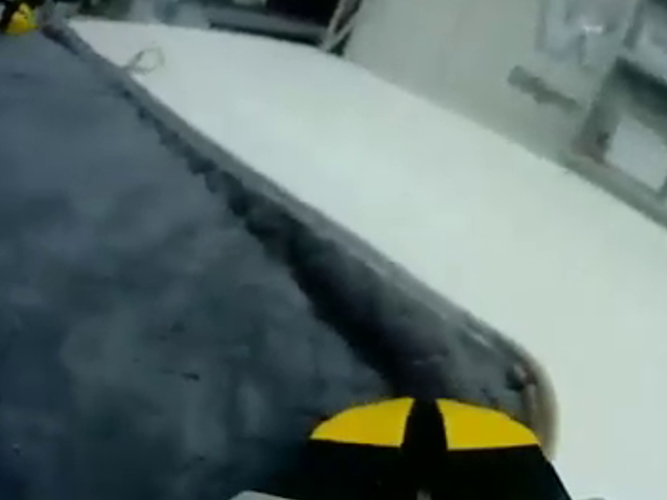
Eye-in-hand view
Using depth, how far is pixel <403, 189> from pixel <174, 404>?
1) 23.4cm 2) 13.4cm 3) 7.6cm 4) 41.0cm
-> 1
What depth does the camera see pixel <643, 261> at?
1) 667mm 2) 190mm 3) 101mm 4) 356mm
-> 4
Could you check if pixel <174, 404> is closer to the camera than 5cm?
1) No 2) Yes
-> 1
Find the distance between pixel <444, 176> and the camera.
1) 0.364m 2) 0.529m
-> 1
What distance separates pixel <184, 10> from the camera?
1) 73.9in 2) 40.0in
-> 1
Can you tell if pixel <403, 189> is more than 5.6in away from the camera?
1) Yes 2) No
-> 1
